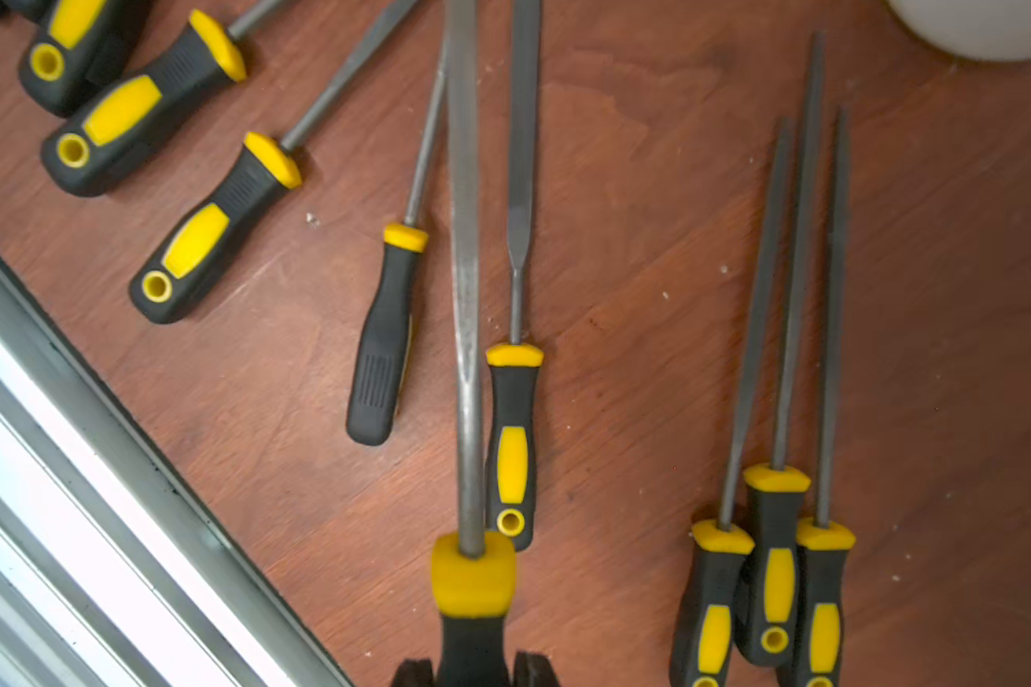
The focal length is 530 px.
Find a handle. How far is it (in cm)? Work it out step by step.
Position in the image: (141, 109)
Edges: (57, 184), (228, 37)
Apparent size = sqrt((228 - 57)**2 + (184 - 37)**2) = 225 px
Physical size ~ 6.0 cm
Depth = focal length * physical size / apparent size = 530 * 6.0 / 225 = 14.1 cm
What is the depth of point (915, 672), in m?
0.189
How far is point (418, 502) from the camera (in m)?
0.178
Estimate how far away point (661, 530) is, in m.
0.179
